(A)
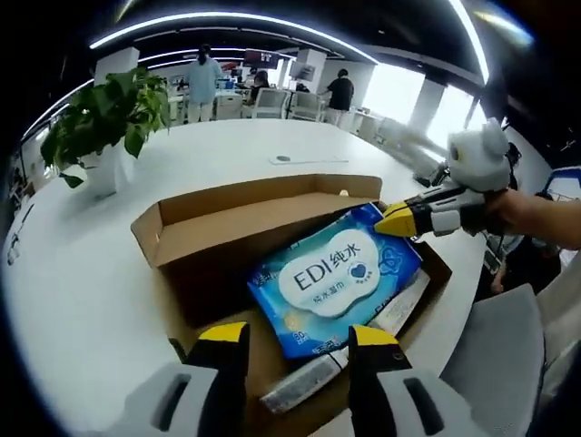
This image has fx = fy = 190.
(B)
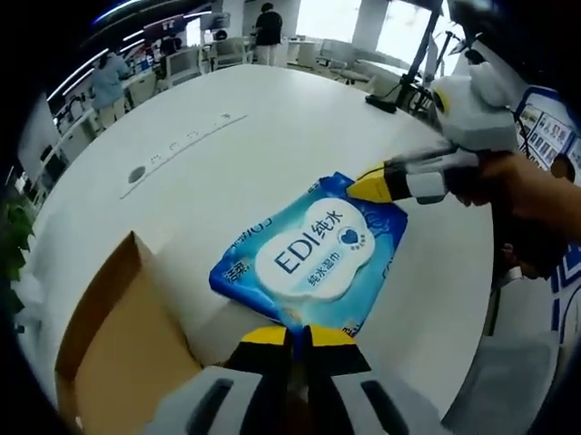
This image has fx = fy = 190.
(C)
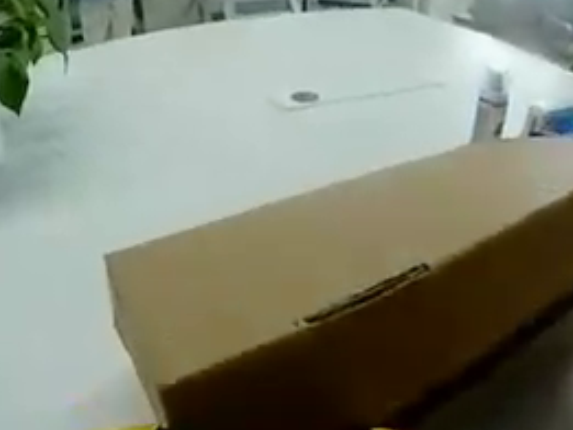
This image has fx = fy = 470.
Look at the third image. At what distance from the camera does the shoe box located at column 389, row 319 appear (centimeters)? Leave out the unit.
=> 11.7
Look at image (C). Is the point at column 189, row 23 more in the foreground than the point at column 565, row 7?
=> Yep
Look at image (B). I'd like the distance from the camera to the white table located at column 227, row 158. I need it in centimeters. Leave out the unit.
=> 25.5
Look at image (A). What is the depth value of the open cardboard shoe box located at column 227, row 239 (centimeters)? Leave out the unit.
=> 16.2
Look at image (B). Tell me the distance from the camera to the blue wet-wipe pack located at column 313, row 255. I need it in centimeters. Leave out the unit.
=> 14.9
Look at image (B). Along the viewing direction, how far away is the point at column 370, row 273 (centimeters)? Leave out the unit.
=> 14.6
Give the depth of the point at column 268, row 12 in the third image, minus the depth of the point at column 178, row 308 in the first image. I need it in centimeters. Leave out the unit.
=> 252.2
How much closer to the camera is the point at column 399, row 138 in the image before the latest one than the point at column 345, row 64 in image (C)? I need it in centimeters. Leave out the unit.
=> 44.1
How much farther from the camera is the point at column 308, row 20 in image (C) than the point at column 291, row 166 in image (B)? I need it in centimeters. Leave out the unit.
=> 83.9
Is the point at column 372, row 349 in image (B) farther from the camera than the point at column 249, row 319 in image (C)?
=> Yep
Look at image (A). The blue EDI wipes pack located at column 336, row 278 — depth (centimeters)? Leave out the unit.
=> 17.6
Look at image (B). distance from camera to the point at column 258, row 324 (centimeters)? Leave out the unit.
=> 15.9
